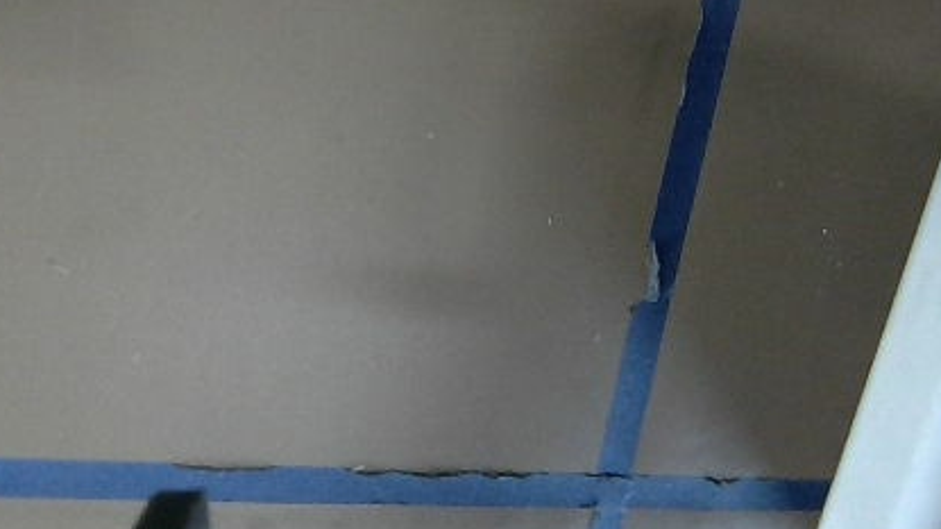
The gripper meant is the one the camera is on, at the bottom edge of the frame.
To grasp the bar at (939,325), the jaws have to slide right.
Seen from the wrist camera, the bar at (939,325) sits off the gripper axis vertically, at 4 centimeters up.
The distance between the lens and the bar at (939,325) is 12 centimeters.
